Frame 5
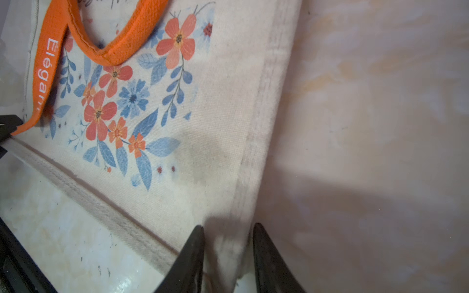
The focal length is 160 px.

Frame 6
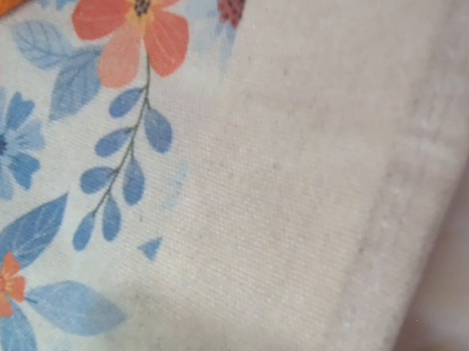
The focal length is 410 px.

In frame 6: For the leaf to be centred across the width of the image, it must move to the right.
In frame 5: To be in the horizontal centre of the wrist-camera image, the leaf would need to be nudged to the right.
